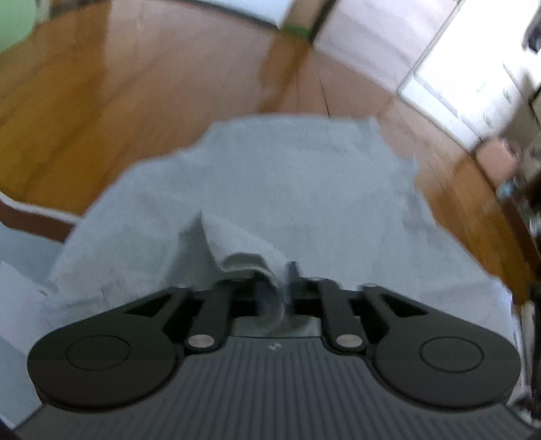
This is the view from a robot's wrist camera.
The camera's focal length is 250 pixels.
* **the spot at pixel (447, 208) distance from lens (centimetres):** 48.1
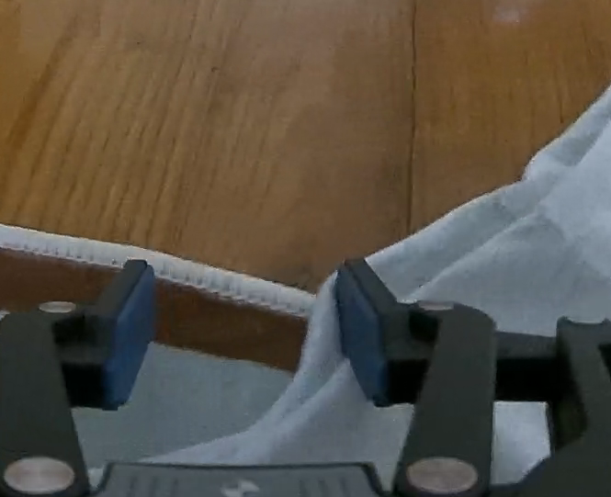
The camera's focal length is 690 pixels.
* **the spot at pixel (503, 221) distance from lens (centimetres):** 17.6
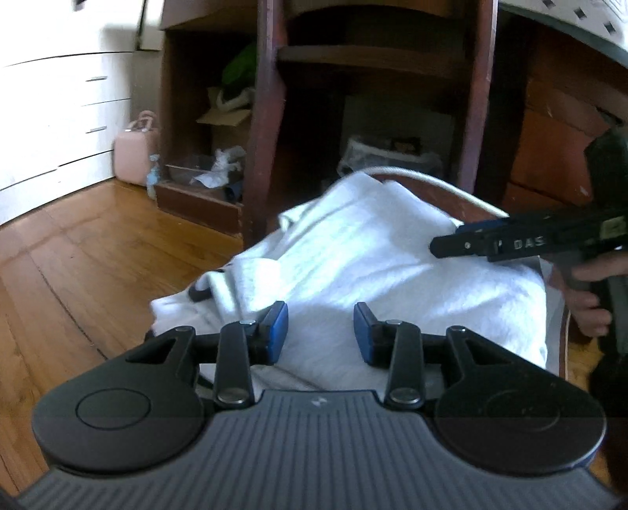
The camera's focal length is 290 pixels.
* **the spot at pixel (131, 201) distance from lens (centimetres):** 82.7
